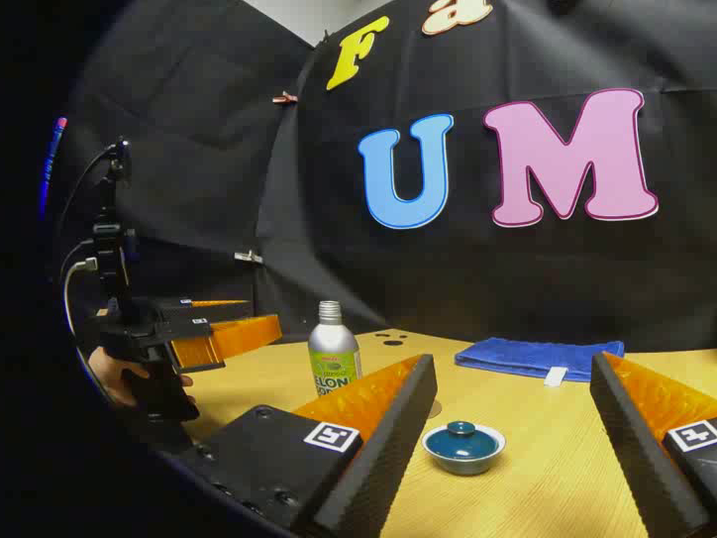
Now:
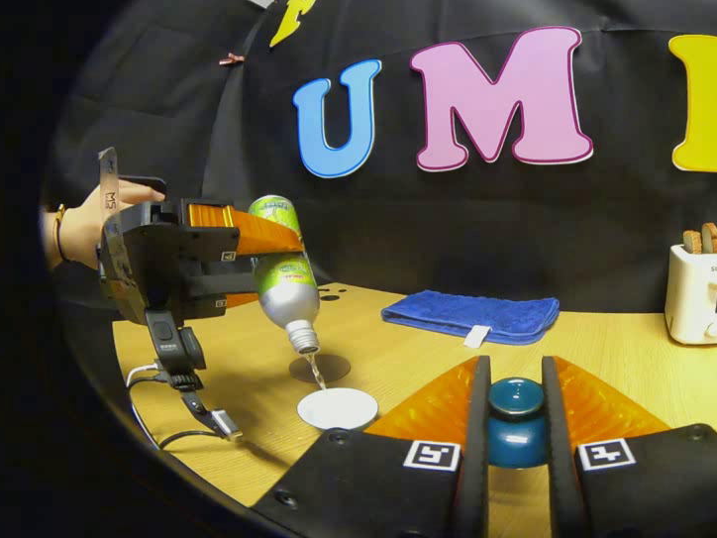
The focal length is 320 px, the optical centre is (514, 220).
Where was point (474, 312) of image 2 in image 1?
[547, 356]
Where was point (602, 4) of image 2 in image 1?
[658, 64]
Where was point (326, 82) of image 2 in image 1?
[394, 133]
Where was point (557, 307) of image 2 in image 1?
[622, 349]
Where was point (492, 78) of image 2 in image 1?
[565, 139]
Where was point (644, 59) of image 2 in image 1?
[698, 117]
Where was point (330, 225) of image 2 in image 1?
[397, 274]
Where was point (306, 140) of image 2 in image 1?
[374, 190]
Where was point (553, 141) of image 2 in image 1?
[622, 198]
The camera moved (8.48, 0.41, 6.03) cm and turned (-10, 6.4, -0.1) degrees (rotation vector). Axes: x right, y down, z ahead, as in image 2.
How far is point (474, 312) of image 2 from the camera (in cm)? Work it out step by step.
Match in image 1: (547, 356)
Lens distortion: too large to triangulate
Estimated depth ≈ 66.6 cm
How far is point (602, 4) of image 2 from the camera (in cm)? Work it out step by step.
Match in image 1: (658, 64)
Lens distortion: too large to triangulate
Estimated depth ≈ 51.1 cm
